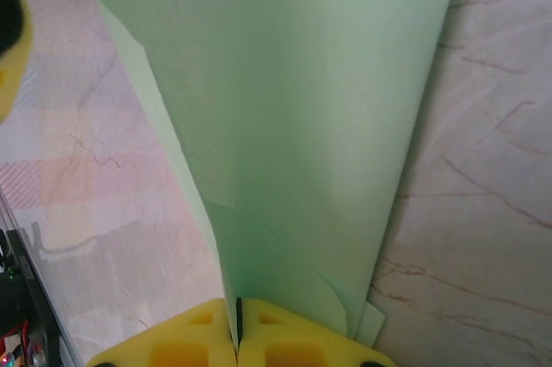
finger alignment to the thin pale mint-green paper sheet near (289, 44):
0.4 inches right and 2.4 inches up
forward gap from the fingertips along the approach axis to the thin pale mint-green paper sheet near (289, 44):
0.5 inches
